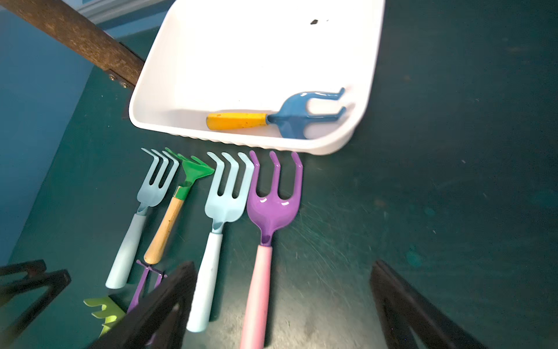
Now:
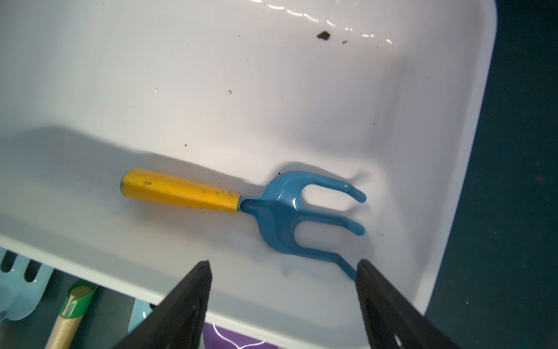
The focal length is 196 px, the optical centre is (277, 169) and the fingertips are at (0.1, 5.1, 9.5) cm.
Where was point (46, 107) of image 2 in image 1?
[174, 100]
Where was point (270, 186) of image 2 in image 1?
[284, 105]
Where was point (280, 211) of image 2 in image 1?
[293, 119]
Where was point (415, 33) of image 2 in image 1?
out of view
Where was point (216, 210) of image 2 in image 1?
[254, 124]
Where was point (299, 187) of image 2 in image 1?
[304, 101]
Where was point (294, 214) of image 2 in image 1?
[302, 119]
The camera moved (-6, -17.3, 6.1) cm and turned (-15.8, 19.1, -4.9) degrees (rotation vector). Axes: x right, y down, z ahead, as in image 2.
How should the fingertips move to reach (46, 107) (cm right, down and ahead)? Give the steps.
Match in image 1: (174, 100)
Lens distortion: small, but non-square pixels can throw off triangulation
Estimated depth ≈ 17.4 cm
Right of the camera ≈ -20.6 cm
Down from the camera ≈ -5.1 cm
From the fingertips = (right, down, depth) - fingertips = (-20.6, -5.1, 17.4) - (0.1, 5.1, 9.5) = (-20.7, -10.2, 7.9) cm
Would closing now pinch that exact spot? no
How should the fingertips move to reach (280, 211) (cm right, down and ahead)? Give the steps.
Match in image 1: (293, 119)
Lens distortion: small
Without the rotation = (293, 119) rotated by (15.8, -19.1, 4.9) degrees = (232, 51)
Shift in y = 51 - 211 = -160 px
Pixels from centre = 51 - 169 = -118 px
Depth = (focal length × move down - pixels from centre × move ahead) / shift = (196 × (-17.3) - (-118) × 6.1) / (-160) = (-3390.8 - (-719.8)) / (-160) = -2671 / (-160) = 16.7 cm
Right of the camera ≈ 0.3 cm
Down from the camera ≈ 3.4 cm
From the fingertips = (right, down, depth) - fingertips = (0.3, 3.4, 16.7) - (0.1, 5.1, 9.5) = (0.2, -1.7, 7.2) cm
Would closing now pinch that exact spot? no
